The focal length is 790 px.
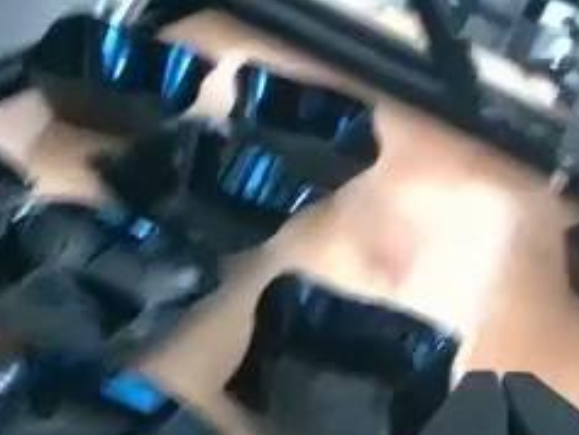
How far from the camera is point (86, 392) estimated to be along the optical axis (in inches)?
9.76

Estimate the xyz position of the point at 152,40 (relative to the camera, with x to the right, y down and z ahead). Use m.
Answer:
(-0.068, -0.090, 0.438)

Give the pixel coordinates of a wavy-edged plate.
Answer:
(340, 362)

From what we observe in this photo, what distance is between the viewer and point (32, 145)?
38.9cm

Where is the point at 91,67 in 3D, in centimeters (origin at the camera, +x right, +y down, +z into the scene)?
(-9.7, -7.4, 43.1)

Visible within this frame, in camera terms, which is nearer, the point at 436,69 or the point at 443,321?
the point at 443,321

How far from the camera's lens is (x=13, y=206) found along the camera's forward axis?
31.3 centimetres

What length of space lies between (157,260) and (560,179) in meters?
0.335

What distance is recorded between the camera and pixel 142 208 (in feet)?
1.228

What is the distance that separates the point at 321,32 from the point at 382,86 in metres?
0.058

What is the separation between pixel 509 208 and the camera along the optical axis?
1.677ft

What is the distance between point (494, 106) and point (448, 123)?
0.035 metres

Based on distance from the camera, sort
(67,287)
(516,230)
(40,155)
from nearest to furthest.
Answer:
1. (67,287)
2. (40,155)
3. (516,230)

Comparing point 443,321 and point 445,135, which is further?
point 445,135

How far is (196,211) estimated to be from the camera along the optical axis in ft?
1.231

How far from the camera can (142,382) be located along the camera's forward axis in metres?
0.255

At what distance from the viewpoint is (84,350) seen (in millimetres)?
284

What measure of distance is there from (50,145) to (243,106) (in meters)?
0.113
